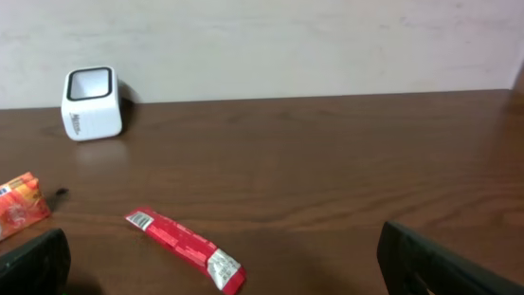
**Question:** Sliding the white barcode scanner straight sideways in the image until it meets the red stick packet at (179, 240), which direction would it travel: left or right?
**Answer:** right

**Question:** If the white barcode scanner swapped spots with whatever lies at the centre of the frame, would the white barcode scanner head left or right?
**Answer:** right

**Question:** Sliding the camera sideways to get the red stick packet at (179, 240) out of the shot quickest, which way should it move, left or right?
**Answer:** right

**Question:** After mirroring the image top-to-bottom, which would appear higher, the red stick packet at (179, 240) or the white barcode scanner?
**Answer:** the red stick packet

